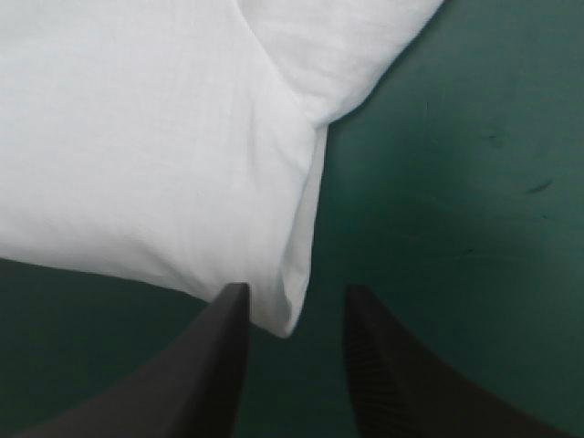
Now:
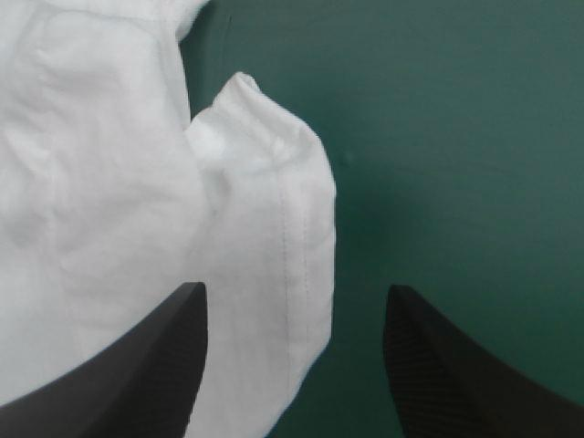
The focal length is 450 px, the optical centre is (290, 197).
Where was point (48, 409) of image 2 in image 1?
on the gripper
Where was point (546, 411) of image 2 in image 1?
on the gripper
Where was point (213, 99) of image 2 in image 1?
out of view
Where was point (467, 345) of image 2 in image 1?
on the gripper
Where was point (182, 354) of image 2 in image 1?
on the gripper
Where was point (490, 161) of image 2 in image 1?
out of view
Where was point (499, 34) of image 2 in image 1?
out of view
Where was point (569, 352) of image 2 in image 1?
out of view
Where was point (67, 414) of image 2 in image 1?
on the gripper
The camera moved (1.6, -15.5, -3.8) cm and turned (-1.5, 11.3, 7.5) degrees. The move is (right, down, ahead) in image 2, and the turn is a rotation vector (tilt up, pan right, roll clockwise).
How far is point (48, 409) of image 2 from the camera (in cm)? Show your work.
Match in image 1: it moves with the camera, so can't triangulate
Depth: about 6.5 cm
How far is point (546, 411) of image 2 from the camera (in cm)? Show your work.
Match in image 1: it moves with the camera, so can't triangulate
Depth: about 6.6 cm
